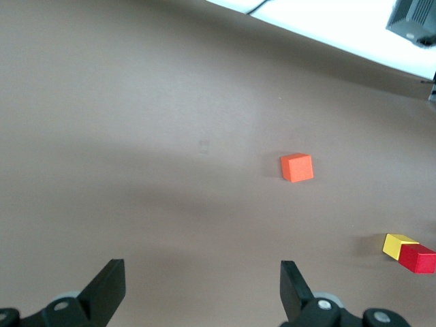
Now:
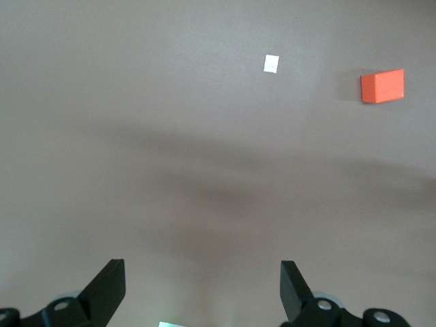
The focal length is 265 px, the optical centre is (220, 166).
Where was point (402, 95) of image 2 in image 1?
[312, 176]
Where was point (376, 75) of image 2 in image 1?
[292, 156]
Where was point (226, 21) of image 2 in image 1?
[165, 109]
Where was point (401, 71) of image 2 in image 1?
[309, 156]
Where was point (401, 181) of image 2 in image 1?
[320, 242]
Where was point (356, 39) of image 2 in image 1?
[276, 127]
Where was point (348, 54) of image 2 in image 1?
[270, 139]
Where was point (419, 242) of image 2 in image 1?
[340, 294]
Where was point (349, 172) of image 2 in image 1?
[276, 236]
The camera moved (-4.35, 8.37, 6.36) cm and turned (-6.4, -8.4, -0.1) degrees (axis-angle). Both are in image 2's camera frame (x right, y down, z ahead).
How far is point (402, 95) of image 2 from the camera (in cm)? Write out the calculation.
In image 1: (312, 176)
Lens distortion: small
With the camera's turn undone = (312, 176) rotated by (6.4, 8.4, 0.1) degrees = (359, 146)
Parallax in y = 146 − 95 = 51 px
Pixels from centre = 146 − 166 = -20 px
Depth = (focal length × move down − pixels from centre × move ahead) / parallax = (265 × 8.37 − (-20) × 6.36) / 51 = (2218.05 − (-127.2)) / 51 = 2345.25 / 51 = 46.0 cm
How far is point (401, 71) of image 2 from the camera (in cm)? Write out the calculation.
In image 1: (309, 156)
Lens distortion: small
With the camera's turn undone = (309, 156) rotated by (6.4, 8.4, 0.1) degrees = (356, 125)
Parallax in y = 125 − 71 = 54 px
Pixels from centre = 125 − 166 = -41 px
Depth = (focal length × move down − pixels from centre × move ahead) / parallax = (265 × 8.37 − (-41) × 6.36) / 54 = (2218.05 − (-260.76)) / 54 = 2478.81 / 54 = 45.9 cm
